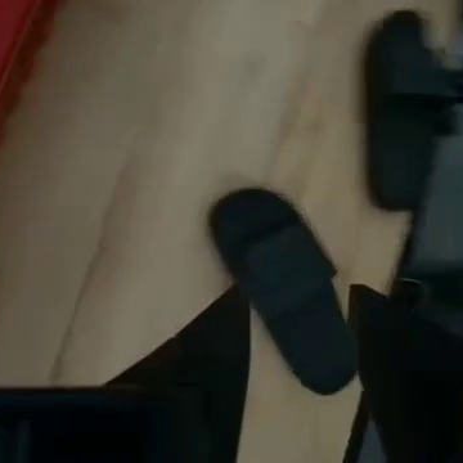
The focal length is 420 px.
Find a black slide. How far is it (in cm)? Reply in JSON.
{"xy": [279, 290], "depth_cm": 39.7}
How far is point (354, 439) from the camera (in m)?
0.50
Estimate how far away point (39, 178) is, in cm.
36.8
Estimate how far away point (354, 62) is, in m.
0.50
